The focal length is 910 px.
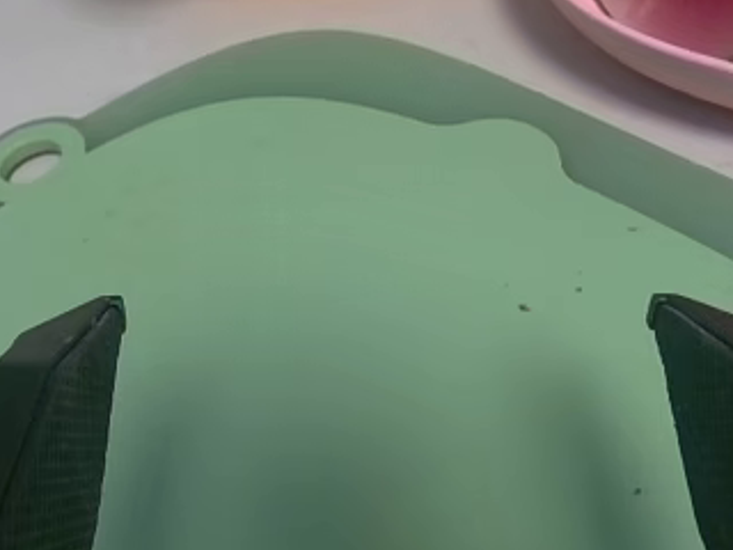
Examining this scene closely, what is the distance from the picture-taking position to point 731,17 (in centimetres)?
21.4

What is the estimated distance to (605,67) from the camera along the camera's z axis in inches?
9.58

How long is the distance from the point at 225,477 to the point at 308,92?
0.122 m

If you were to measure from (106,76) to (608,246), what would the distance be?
0.168 meters

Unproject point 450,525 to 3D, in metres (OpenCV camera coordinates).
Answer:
(0.015, 0.044, 0.160)

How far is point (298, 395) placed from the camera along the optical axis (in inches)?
7.22

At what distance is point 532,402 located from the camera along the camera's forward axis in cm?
17.6

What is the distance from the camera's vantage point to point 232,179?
0.231 m

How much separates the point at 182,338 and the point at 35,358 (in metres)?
0.096

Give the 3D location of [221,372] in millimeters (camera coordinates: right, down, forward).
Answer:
(-31, 21, 189)

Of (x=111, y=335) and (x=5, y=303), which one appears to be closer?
(x=111, y=335)

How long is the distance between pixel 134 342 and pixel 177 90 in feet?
0.325

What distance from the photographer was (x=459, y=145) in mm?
228

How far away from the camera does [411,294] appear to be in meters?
0.198

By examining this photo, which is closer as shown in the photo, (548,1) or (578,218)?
(578,218)

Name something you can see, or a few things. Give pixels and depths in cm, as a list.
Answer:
- large pale green cutting mat (349, 319): 19.6 cm

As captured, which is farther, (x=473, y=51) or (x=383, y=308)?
(x=473, y=51)

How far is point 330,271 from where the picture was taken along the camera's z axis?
0.672 ft
